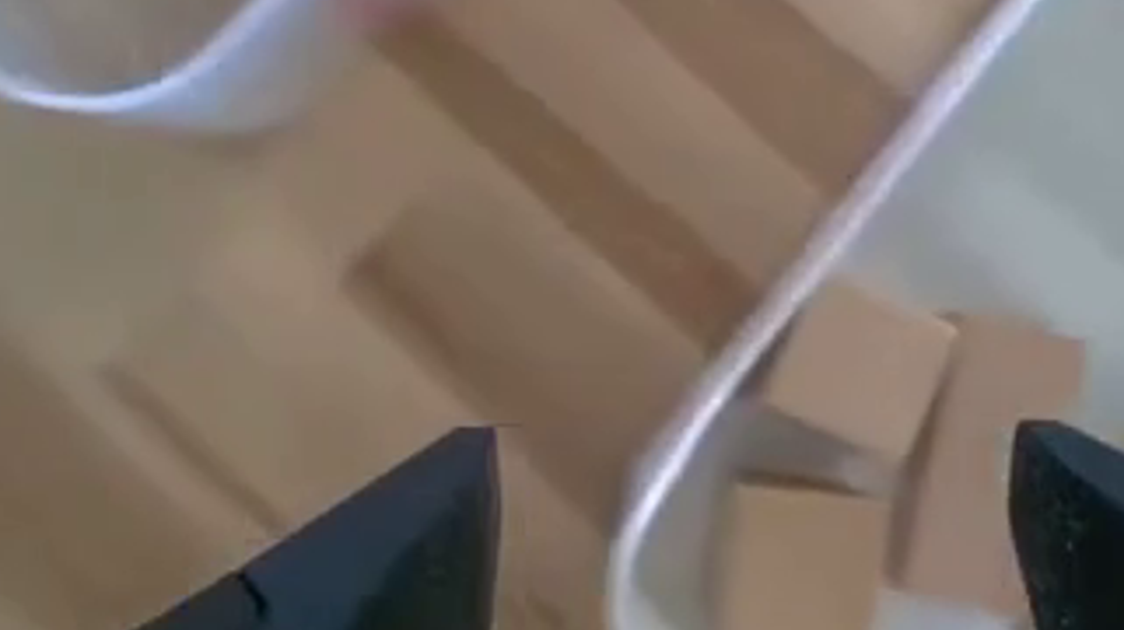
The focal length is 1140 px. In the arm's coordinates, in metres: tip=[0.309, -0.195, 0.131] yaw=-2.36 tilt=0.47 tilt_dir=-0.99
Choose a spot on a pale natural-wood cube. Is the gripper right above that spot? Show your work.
Pale natural-wood cube: at (1013, 362)
Where the gripper would land: (636, 425)
Offset right in the picture: about 0.082 m
Offset up in the picture: about 0.014 m
Picture right, in the arm's axes = (cos(yaw), sin(yaw)) = (cos(-2.36), sin(-2.36)) = (-0.710, -0.704)
Picture up, in the arm's axes = (-sin(yaw), cos(yaw)) = (0.704, -0.710)
Move = offset right * picture right + offset up * picture up = 0.082 * (-0.710, -0.704) + 0.014 * (0.704, -0.710) = (-0.048, -0.068) m
New position = tip + move = (0.309, -0.195) + (-0.048, -0.068) = (0.261, -0.263) m
Length of the move = sqrt((-0.048)^2 + (-0.068)^2) = 0.083 m
Lined up (within 0.02 m)? 0.083 >= 0.02, so no
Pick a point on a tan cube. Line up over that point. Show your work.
Tan cube: at (803, 530)
Where the gripper would land: (636, 425)
Offset right in the picture: about 0.030 m
Offset up in the picture: about -0.019 m
Picture right, in the arm's axes = (cos(yaw), sin(yaw)) = (cos(-2.36), sin(-2.36)) = (-0.710, -0.704)
Picture up, in the arm's axes = (-sin(yaw), cos(yaw)) = (0.704, -0.710)
Move = offset right * picture right + offset up * picture up = 0.030 * (-0.710, -0.704) + (-0.019) * (0.704, -0.710) = (-0.035, -0.008) m
New position = tip + move = (0.309, -0.195) + (-0.035, -0.008) = (0.274, -0.203) m
Length of the move = sqrt((-0.035)^2 + (-0.008)^2) = 0.036 m
Lined up already (within 0.02 m)? 0.036 >= 0.02, so no
